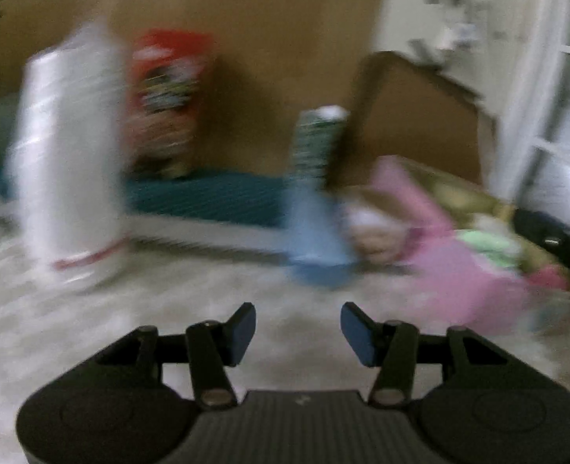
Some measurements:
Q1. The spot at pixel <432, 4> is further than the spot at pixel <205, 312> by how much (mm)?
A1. 169 millimeters

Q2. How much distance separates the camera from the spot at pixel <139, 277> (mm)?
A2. 179 millimeters

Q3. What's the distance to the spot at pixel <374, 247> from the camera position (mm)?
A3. 257 millimeters

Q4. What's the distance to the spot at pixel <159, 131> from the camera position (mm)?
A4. 295 millimeters

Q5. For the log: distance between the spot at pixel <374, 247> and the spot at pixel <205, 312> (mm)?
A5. 162 millimeters

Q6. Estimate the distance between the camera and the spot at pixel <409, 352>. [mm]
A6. 72 millimeters

